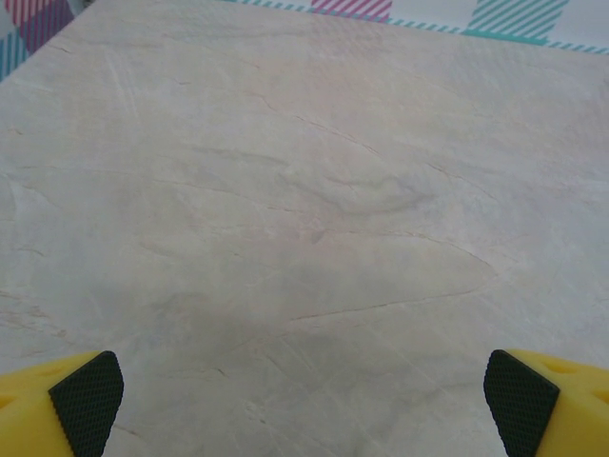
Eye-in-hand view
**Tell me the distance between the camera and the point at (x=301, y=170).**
Around 24.7 cm.

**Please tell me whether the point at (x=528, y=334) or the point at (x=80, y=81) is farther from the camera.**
The point at (x=80, y=81).

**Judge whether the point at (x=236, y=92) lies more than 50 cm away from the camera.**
Nope.

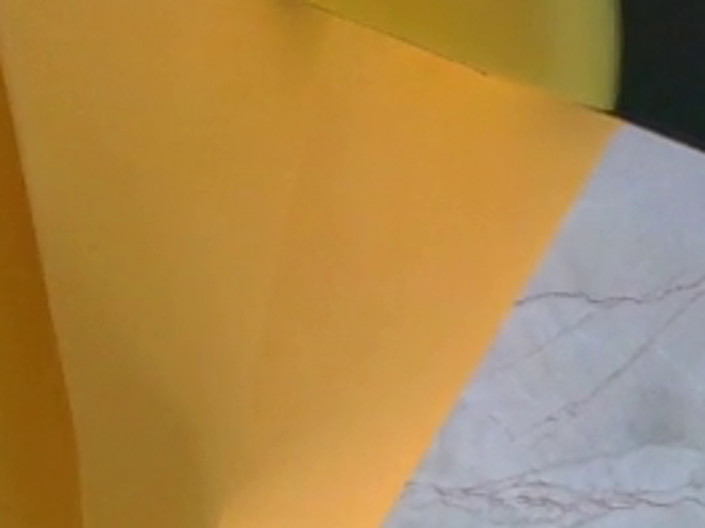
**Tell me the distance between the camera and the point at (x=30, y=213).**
Around 9.3 cm.

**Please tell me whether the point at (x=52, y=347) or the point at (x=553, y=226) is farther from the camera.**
The point at (x=553, y=226).

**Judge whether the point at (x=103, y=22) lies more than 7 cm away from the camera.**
Yep.

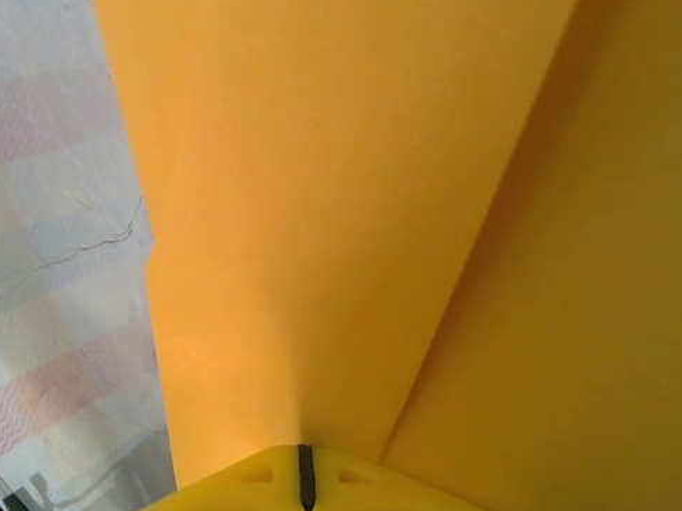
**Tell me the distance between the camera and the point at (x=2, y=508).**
Around 47.3 cm.

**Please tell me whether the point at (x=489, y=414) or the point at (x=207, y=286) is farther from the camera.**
The point at (x=207, y=286).

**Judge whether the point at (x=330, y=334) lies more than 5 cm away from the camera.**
Yep.

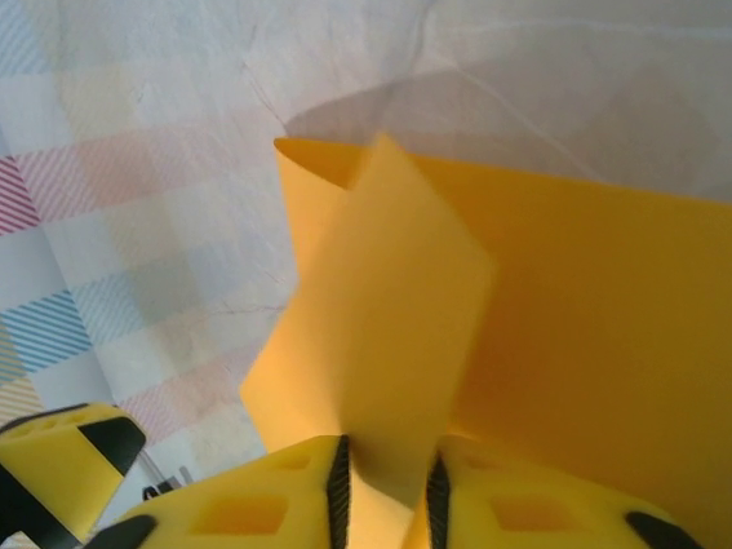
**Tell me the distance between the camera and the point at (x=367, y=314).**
Around 8.4 cm.

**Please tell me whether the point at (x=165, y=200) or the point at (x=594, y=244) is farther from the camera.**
The point at (x=165, y=200).

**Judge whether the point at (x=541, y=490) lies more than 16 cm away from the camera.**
Nope.

